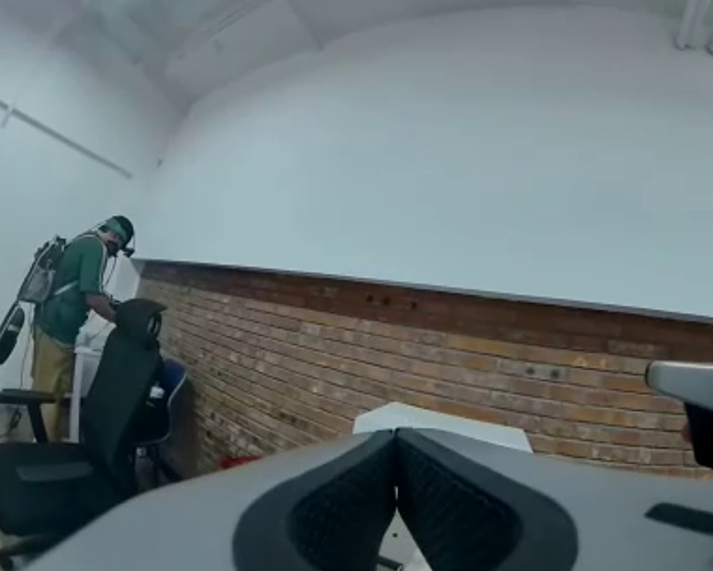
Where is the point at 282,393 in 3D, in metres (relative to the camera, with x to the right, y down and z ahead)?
(-0.349, 0.496, 1.252)

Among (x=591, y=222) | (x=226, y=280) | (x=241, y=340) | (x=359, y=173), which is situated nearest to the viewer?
(x=591, y=222)

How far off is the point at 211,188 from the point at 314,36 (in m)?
1.281

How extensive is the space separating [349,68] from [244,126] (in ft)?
2.679

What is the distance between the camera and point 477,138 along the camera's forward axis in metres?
0.992

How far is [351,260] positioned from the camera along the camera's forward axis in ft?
3.587

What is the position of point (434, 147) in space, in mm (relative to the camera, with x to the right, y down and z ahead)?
(308, -567, 1066)

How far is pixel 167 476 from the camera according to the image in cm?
143.9

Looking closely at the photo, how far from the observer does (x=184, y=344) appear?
5.561ft

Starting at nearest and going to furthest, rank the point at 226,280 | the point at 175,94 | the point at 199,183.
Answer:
the point at 226,280 < the point at 199,183 < the point at 175,94

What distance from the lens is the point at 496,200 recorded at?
896mm

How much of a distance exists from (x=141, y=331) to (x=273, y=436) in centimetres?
73.0

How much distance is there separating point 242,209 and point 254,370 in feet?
2.835

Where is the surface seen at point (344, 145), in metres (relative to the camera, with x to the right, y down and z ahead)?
(-0.067, -0.671, 1.292)

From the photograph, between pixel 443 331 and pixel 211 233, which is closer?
pixel 443 331

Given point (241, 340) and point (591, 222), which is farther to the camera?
point (241, 340)

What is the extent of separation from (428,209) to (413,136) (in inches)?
15.17

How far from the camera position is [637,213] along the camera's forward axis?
0.663 metres

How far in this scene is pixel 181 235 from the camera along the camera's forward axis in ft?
5.804

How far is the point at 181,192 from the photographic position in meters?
1.958

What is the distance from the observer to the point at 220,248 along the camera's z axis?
151.1cm

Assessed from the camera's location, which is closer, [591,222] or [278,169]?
[591,222]

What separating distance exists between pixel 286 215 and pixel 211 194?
76.6 cm
